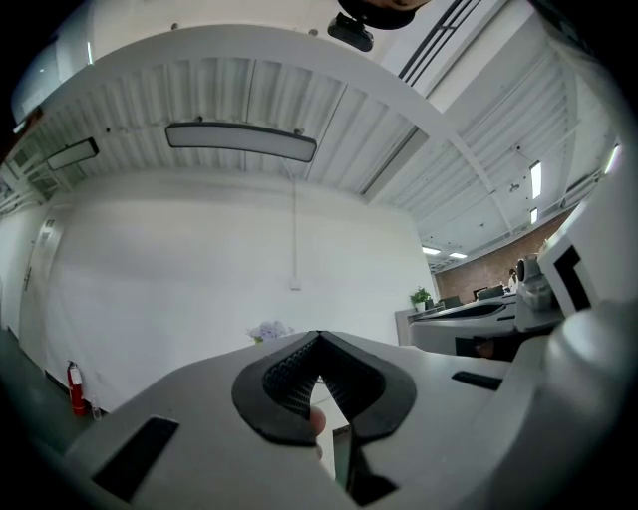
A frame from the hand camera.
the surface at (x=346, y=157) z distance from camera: 5.0 feet
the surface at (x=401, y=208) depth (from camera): 7.9 feet
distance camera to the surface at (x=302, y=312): 3.8 feet
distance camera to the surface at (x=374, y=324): 4.4 feet
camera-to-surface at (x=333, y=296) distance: 4.3 feet
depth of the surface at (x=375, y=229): 6.2 feet
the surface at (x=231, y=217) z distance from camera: 4.2 feet
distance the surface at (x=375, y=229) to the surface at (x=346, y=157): 3.1 feet
